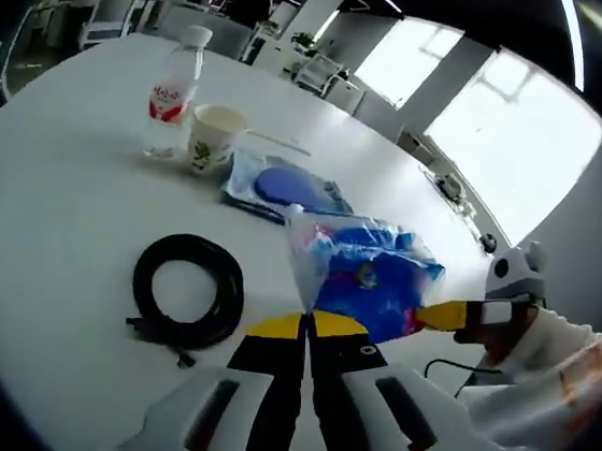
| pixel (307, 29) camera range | 3.7 meters |
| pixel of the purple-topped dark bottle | not in frame |
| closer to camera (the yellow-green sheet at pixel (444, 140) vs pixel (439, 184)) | no yellow-green sheet in this image |
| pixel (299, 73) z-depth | 2.7 meters |
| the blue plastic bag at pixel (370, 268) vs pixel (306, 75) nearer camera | the blue plastic bag at pixel (370, 268) |
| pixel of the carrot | not in frame |
